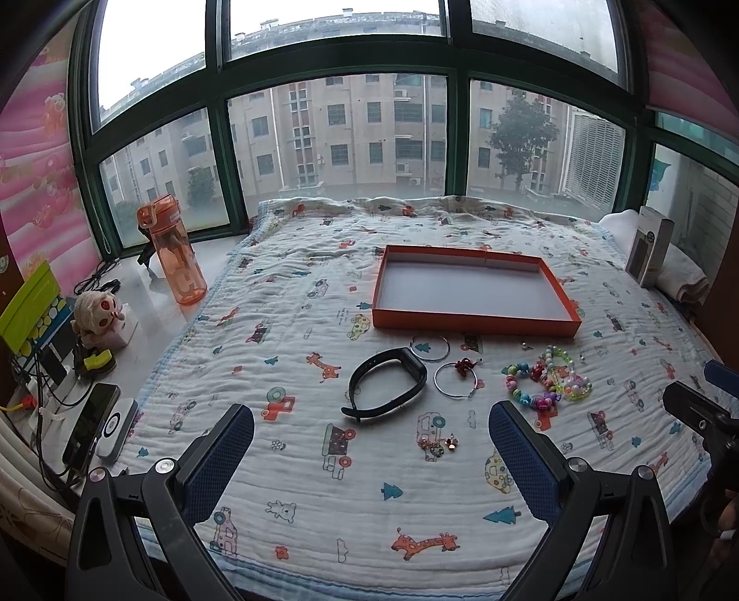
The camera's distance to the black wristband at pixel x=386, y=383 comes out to 30.9cm.
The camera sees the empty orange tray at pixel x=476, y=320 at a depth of 34.7cm.
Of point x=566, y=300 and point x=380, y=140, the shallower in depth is point x=566, y=300.
